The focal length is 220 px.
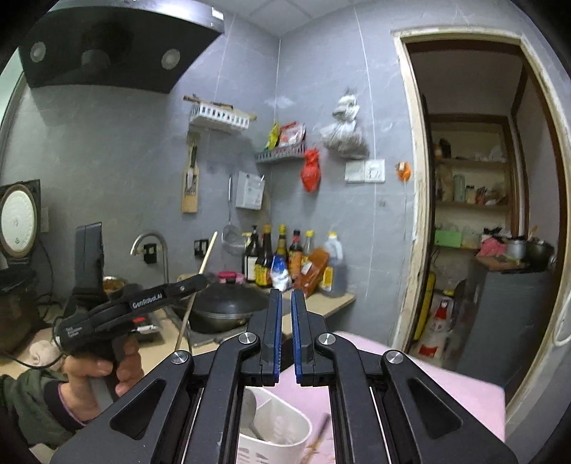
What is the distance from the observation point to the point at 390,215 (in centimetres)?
75.0

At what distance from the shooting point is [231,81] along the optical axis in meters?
0.896

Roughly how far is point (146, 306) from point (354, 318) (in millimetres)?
874

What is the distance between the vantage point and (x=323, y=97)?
89.8cm

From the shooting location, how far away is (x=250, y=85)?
985 millimetres

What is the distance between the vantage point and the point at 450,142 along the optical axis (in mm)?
1445

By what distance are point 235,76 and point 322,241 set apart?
0.966 m

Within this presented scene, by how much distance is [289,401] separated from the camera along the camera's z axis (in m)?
0.310

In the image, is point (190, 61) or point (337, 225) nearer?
point (190, 61)

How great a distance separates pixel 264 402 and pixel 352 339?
0.363m

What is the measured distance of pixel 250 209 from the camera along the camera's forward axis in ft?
3.567

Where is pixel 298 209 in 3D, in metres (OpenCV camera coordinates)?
(0.075, -0.138, 1.046)

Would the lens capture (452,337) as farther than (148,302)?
Yes

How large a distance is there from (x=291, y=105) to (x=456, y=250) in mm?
1756

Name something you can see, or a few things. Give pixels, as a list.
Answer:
- white utensil holder (300,434)
- open doorway (475,200)
- chopstick (205,261)
- pink-covered table (470,392)

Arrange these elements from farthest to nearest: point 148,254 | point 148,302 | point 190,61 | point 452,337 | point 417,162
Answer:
point 452,337 → point 148,254 → point 417,162 → point 190,61 → point 148,302

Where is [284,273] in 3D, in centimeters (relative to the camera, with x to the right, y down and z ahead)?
(0.6, 14.9, 91.7)

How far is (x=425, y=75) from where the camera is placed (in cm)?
130.3
